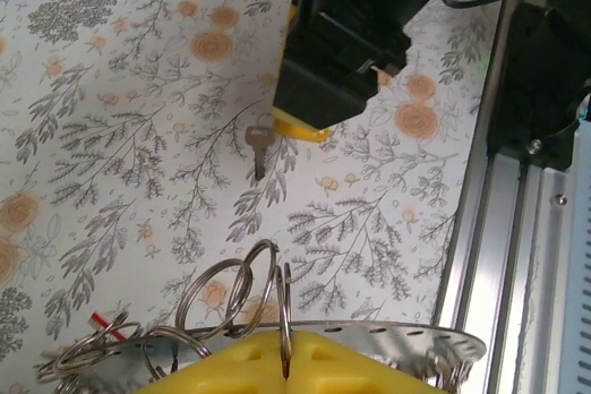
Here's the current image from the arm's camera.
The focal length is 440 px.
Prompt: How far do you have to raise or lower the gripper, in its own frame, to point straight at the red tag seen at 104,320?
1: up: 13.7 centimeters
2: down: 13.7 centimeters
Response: 2: down: 13.7 centimeters

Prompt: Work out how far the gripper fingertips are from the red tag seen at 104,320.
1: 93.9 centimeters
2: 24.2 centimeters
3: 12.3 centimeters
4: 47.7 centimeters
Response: 2: 24.2 centimeters

